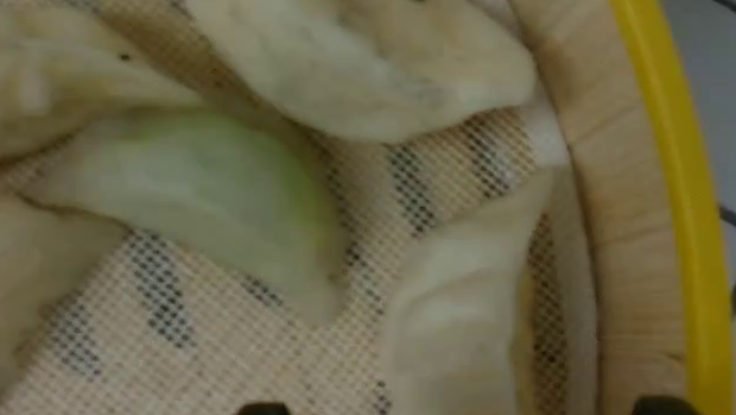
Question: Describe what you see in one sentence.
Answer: Several pale dumplings, one of them with a greenish tint, sit on a mesh liner inside a round wooden steamer basket with a yellow rim.

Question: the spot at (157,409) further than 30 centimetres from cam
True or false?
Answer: False.

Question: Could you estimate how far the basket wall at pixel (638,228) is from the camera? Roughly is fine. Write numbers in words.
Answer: Fifteen centimetres.

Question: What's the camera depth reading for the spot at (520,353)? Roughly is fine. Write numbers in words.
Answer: Fifteen centimetres.

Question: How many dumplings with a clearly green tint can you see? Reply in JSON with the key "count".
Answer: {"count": 1}

